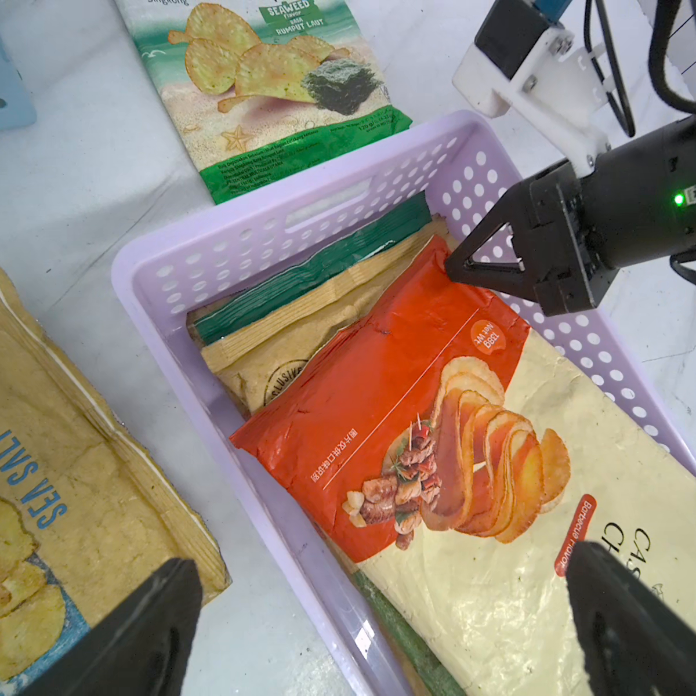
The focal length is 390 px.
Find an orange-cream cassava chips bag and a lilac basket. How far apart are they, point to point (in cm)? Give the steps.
Orange-cream cassava chips bag: at (459, 457), depth ≈ 21.3 cm
Lilac basket: at (211, 254), depth ≈ 20.5 cm
Offset in the image plane ≈ 16.6 cm
Depth offset = 21.3 - 20.5 = 0.8 cm
Straight-line distance = √(offset in the image plane² + depth offset²) = √(16.6² + 0.8²) = 16.6 cm
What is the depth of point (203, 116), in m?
0.276
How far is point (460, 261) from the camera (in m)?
0.234
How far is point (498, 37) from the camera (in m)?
0.182
